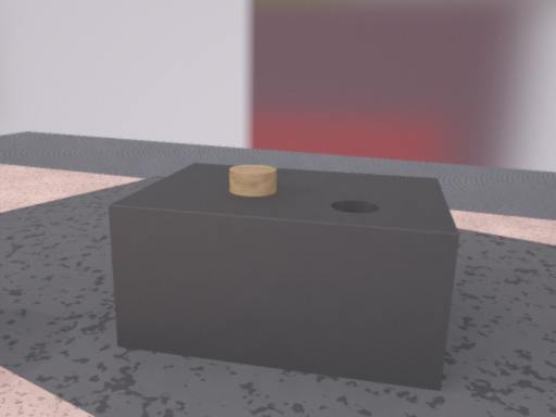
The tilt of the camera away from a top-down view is 74°.
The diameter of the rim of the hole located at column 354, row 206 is 21 mm.
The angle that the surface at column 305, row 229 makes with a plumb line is 0°.
